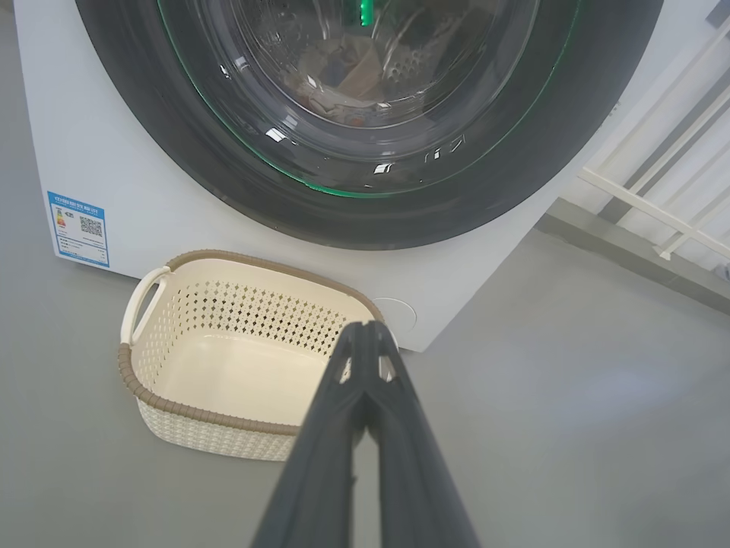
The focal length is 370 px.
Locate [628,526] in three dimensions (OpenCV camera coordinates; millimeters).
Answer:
(432, 415, 579)

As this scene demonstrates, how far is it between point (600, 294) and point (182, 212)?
4.032ft

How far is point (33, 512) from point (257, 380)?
255mm

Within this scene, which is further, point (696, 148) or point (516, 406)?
point (696, 148)

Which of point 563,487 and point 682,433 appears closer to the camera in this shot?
point 563,487

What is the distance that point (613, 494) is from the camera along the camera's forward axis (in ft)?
2.02

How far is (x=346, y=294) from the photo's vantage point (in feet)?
1.70

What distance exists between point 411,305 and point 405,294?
0.03 metres

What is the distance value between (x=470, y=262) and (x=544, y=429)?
38.1 cm

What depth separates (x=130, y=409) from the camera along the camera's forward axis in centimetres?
43.6

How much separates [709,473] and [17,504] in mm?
1173

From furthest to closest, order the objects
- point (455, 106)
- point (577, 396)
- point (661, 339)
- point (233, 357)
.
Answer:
point (661, 339)
point (577, 396)
point (233, 357)
point (455, 106)

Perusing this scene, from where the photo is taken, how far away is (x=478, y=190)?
0.38m

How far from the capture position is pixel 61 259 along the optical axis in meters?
0.53

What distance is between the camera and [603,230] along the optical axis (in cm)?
141.4

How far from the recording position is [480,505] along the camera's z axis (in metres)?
0.51

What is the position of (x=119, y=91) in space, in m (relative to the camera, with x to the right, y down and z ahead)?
(-0.220, -0.163, 0.324)

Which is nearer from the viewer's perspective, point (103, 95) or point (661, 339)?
point (103, 95)

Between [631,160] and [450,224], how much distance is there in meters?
1.30

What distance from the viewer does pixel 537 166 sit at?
355 mm

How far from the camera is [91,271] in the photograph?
540 mm

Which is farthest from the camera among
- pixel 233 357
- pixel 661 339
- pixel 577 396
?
pixel 661 339

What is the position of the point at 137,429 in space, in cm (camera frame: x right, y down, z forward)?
(-26.0, 17.9, 42.6)
